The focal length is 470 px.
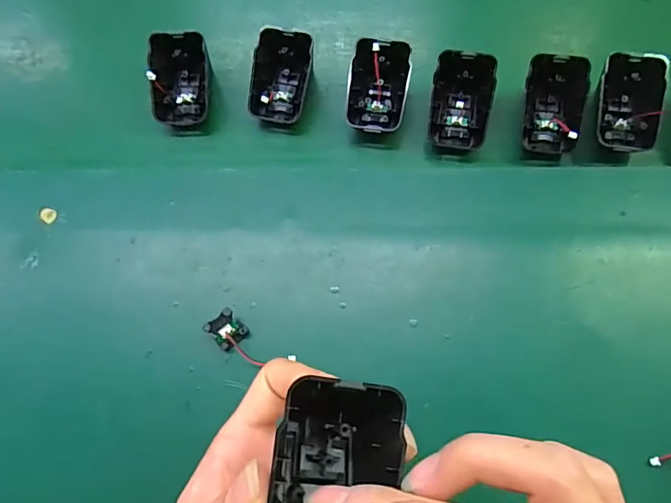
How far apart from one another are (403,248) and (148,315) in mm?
180

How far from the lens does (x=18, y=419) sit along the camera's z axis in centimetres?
32.2

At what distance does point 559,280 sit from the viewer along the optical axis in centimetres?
32.1

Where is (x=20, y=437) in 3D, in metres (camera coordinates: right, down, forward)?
(-0.200, 0.119, 0.317)

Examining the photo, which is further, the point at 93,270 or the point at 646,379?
the point at 93,270

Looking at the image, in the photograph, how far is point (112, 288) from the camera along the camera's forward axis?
341 mm

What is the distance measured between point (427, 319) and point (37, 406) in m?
0.262

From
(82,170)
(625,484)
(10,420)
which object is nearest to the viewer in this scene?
(625,484)

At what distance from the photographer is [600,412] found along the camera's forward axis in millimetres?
294

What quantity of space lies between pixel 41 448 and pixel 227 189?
0.680ft

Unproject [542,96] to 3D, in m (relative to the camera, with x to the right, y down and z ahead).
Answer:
(0.160, -0.120, 0.354)

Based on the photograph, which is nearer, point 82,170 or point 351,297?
point 351,297

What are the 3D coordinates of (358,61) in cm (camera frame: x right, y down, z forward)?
(1.8, -14.3, 35.5)

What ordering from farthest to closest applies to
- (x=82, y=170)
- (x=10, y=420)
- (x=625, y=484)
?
1. (x=82, y=170)
2. (x=10, y=420)
3. (x=625, y=484)

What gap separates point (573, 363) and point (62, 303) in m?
0.351

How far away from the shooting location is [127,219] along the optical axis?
1.170 feet

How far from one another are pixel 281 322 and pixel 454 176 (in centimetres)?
16.6

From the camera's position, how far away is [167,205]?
14.13 inches

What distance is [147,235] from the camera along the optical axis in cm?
35.2

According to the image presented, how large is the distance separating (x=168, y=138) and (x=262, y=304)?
6.46 inches

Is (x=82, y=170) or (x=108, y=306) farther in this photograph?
(x=82, y=170)

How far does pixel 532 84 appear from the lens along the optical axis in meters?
0.341

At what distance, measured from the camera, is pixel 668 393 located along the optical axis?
0.953 feet
